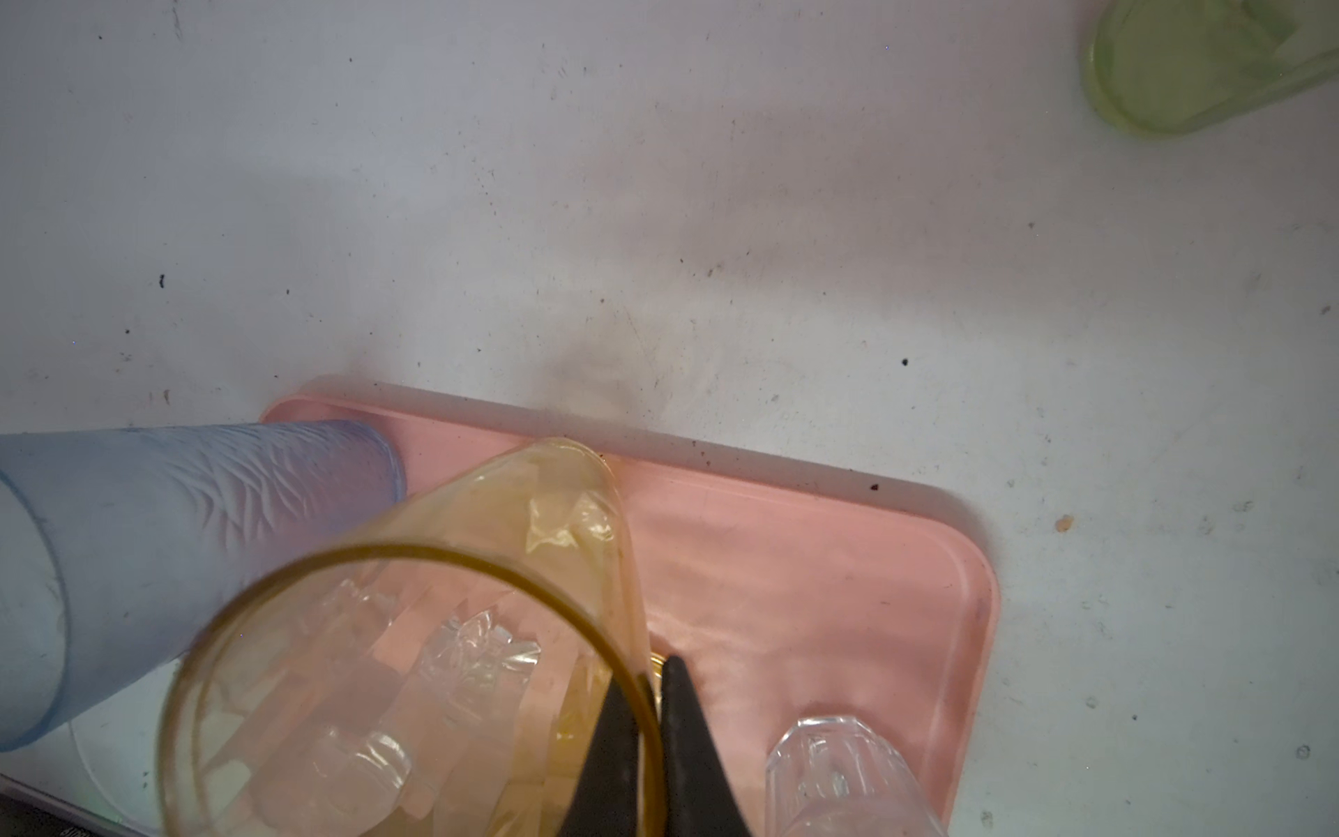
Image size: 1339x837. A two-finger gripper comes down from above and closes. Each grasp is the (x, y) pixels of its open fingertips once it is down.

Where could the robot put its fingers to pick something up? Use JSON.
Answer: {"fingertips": [[918, 596], [1045, 580]]}

